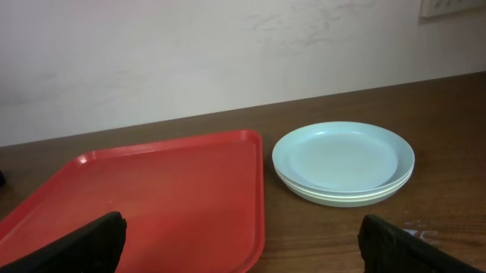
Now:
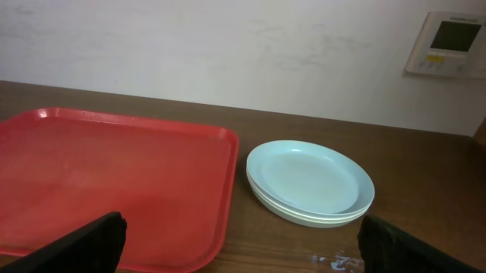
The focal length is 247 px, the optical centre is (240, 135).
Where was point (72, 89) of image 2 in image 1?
[102, 131]
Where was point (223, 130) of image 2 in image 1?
[244, 132]
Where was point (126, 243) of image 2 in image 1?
[176, 261]
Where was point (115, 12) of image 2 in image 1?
[119, 51]
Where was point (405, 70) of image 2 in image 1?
[421, 17]
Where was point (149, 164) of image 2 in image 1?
[182, 182]
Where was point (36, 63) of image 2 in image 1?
[67, 116]
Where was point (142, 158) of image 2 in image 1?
[174, 178]
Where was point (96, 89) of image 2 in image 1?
[122, 125]
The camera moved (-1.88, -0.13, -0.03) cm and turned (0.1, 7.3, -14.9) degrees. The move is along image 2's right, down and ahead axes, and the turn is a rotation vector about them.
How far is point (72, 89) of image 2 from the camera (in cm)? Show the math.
Same point in image 1: (102, 131)
Lens distortion: small
Without the rotation = (102, 131) rotated by (-0.1, -7.3, 14.9) degrees = (64, 88)
Parallax in x = 64 − 72 = -8 px, too small to triangulate
Depth ≈ 62.6 cm
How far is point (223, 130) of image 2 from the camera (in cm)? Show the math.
Same point in image 1: (244, 132)
Lens distortion: small
Without the rotation = (244, 132) rotated by (-0.1, -7.3, 14.9) degrees = (213, 129)
Parallax in x = 213 − 223 = -10 px
Pixels from centre = 213 − 240 = -27 px
Depth = (focal length × move right − pixels from centre × move ahead) ÷ parallax = (247 × (-1.88) − (-27) × (-0.03)) ÷ (-10) = (-464.36 − 0.81) ÷ (-10) = -465.17 ÷ (-10) = 46.5 cm
